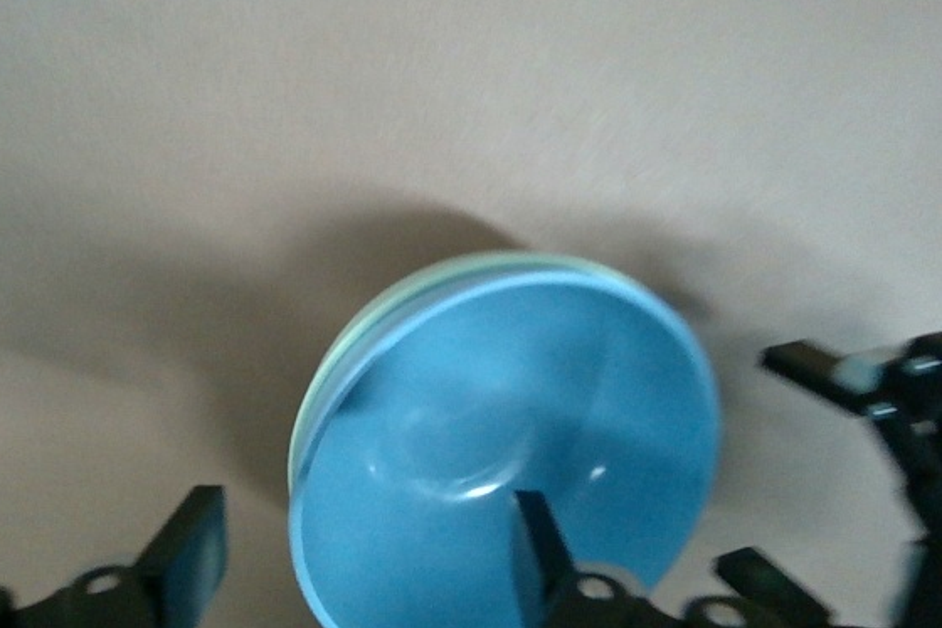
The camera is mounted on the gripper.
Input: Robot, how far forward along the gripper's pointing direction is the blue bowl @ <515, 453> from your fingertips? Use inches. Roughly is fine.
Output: 3 in.
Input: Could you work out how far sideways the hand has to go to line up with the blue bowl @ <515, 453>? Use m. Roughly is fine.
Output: 0.05 m to the right.
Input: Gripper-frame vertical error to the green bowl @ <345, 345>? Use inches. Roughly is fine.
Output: 2 in up.
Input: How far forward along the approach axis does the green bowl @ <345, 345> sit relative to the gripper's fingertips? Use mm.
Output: 11 mm.
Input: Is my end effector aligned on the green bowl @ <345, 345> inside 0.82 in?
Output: No.
